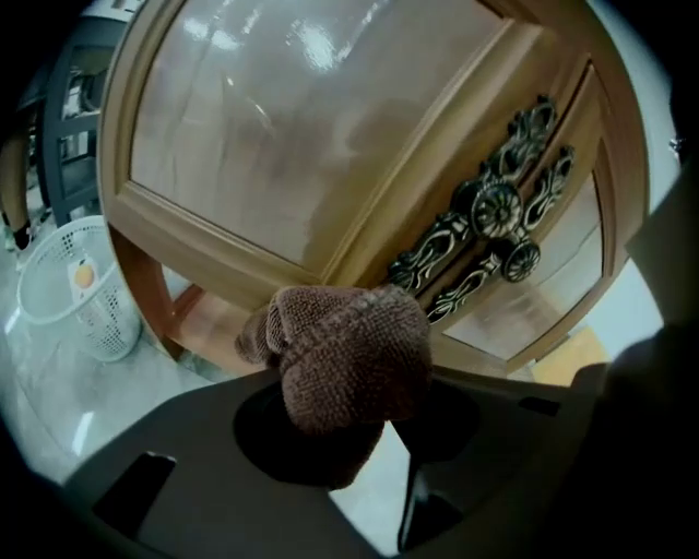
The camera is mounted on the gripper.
What distance is point [225, 313] from the camera at? In centimetres, please. Use a full sentence.
The distance from the camera to point [225, 313] comes out to 30.3 cm.
Depth to point [222, 316], please. In centimetres, please. Use a full sentence.
As far as I can tell, point [222, 316] is 29.6 cm from the camera.
Give me the range from the camera to point [241, 367]. In centimetres, please. Tell me briefly.
In camera coordinates, point [241, 367] has a depth of 25.9 cm.
How far back from the lens is point [212, 354]? In centimetres, please. Tell me briefly.
Point [212, 354] lies at roughly 24.1 cm from the camera.
